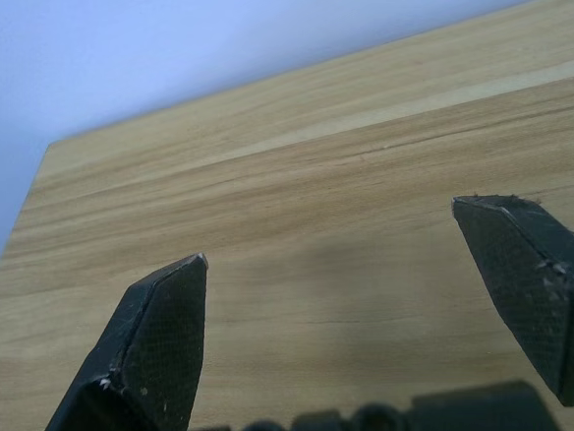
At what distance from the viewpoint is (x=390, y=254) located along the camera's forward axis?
0.138 meters

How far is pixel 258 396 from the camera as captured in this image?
0.123 metres

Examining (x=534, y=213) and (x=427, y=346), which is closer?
(x=534, y=213)

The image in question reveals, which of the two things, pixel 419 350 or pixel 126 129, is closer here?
pixel 419 350

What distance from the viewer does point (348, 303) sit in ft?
0.434

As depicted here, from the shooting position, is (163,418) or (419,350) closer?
(163,418)

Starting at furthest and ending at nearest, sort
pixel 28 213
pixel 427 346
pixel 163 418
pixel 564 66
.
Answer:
pixel 28 213, pixel 564 66, pixel 427 346, pixel 163 418

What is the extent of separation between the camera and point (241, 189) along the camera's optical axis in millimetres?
182

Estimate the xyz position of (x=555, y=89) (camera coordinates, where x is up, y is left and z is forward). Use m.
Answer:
(0.054, -0.114, 0.159)

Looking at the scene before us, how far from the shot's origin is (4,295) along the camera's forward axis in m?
0.193

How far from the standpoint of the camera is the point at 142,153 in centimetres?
22.4

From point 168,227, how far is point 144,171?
48 mm

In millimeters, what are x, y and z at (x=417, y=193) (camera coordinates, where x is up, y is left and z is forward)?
(9, -51, 151)

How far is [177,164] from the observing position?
0.208m

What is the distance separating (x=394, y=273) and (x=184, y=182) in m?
0.116

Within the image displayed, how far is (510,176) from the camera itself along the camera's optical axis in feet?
0.470

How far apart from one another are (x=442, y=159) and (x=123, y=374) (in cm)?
13.9

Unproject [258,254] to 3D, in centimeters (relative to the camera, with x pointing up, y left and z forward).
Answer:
(-1.6, 1.1, 15.7)

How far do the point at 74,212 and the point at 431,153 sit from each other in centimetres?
18.7

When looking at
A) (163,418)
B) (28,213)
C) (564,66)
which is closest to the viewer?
(163,418)

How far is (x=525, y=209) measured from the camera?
7.9cm

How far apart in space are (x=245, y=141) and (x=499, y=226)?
0.472 feet

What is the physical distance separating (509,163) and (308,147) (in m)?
0.086
